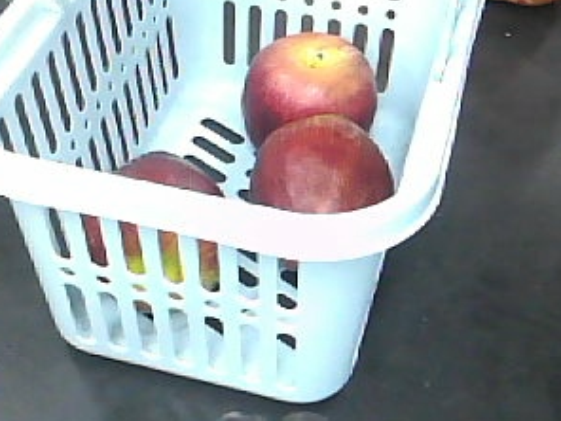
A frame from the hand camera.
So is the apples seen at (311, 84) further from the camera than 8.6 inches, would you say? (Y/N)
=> Y
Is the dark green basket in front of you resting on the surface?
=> Yes, but it's pale blue, not dark green.
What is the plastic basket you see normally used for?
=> It is normally used for holding, storing or carrying items.
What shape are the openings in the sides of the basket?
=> Long, narrow slots
